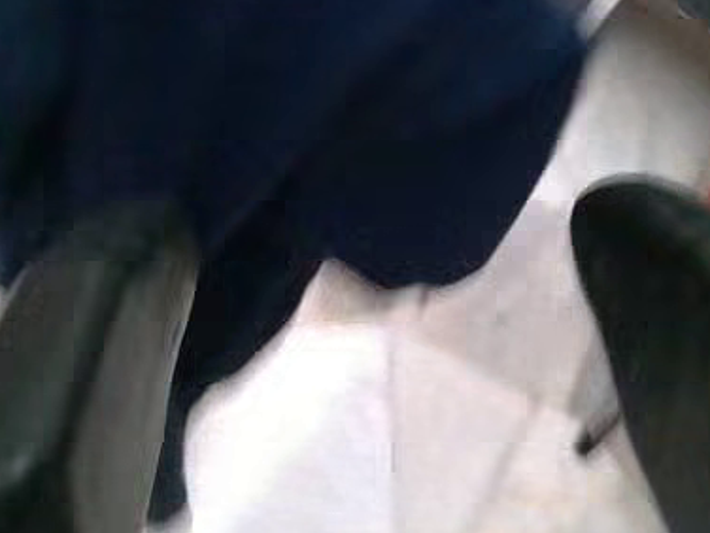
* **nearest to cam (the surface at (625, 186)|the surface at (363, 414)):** the surface at (625, 186)
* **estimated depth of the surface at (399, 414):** 0.964 meters
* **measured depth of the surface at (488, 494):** 0.960 meters
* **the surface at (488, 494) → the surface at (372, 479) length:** 0.150 meters
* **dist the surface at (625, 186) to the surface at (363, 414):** 0.874 meters
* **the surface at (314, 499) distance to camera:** 0.894 meters
